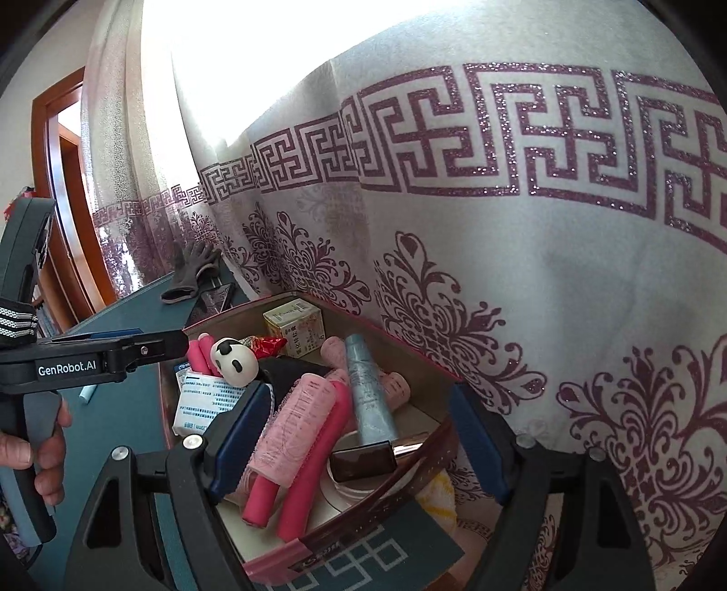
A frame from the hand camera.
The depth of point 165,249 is 64 cm.
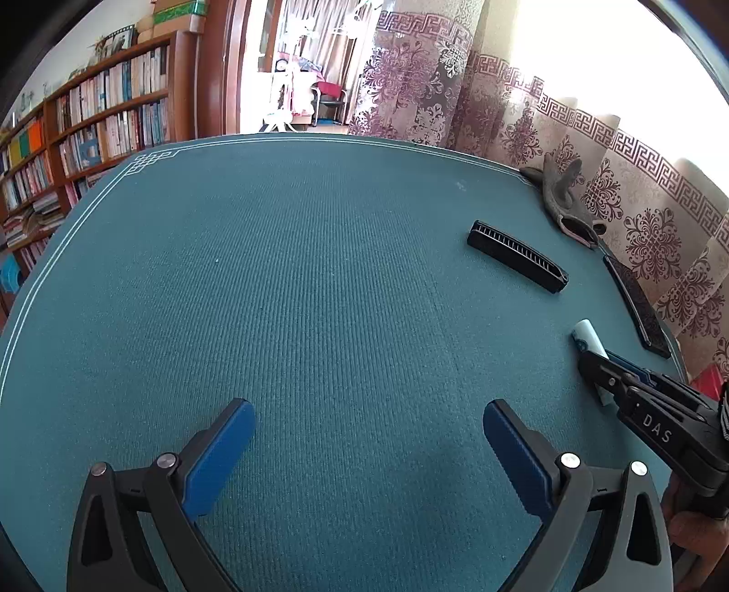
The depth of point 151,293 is 14 cm.
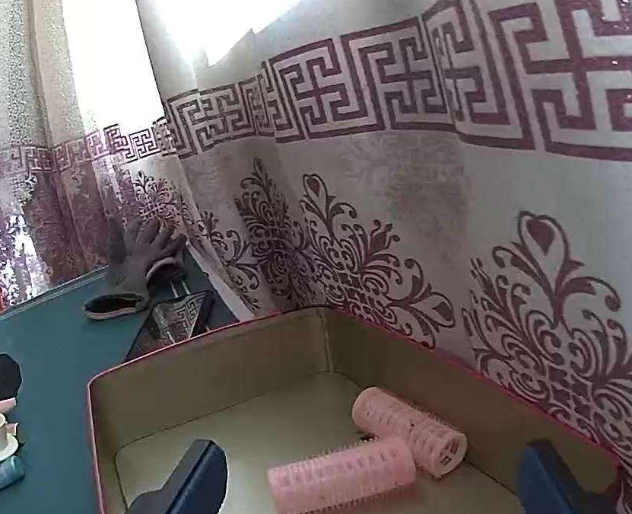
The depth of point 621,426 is 13 cm.
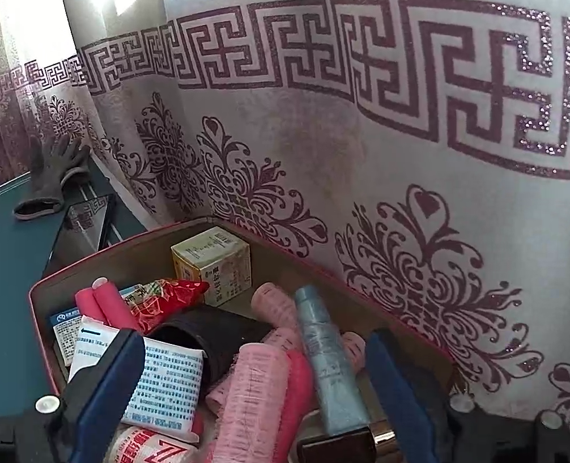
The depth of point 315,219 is 23 cm.
